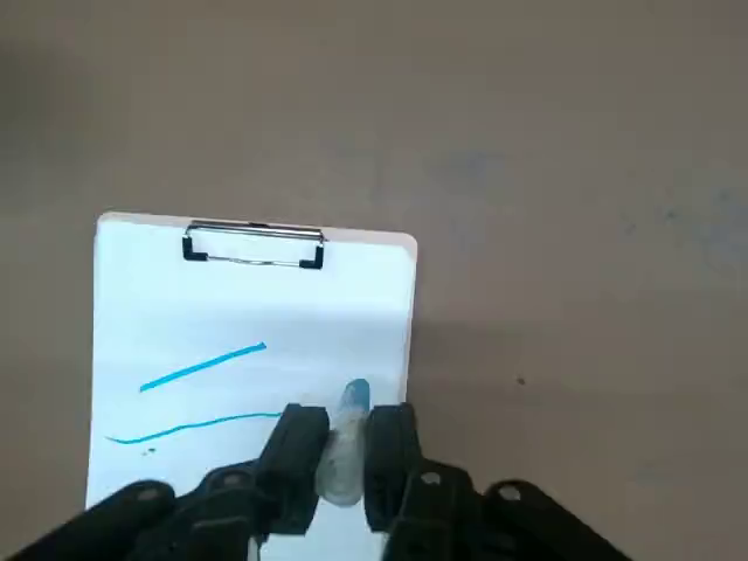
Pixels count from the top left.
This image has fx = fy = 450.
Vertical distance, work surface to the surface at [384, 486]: 8.4 inches
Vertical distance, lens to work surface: 12.6 inches
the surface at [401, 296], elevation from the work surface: 0.0 inches
